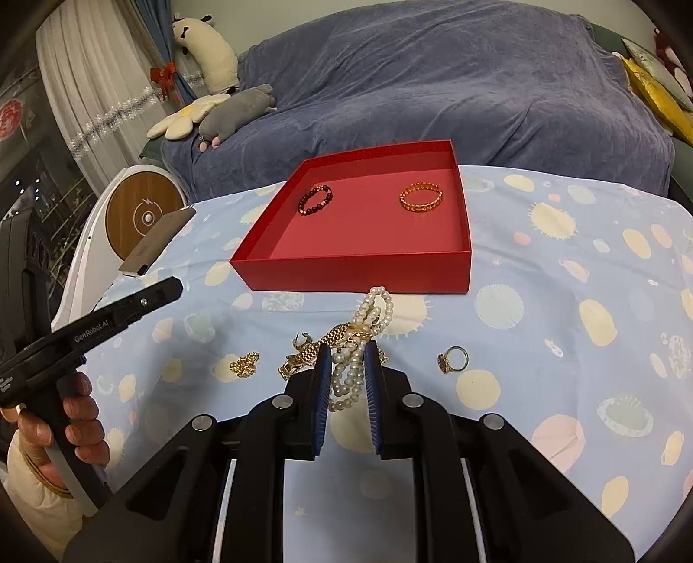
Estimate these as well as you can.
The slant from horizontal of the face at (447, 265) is 90°.
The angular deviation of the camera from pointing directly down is 44°.
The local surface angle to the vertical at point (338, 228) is 89°.
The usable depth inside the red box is 4.8 centimetres.
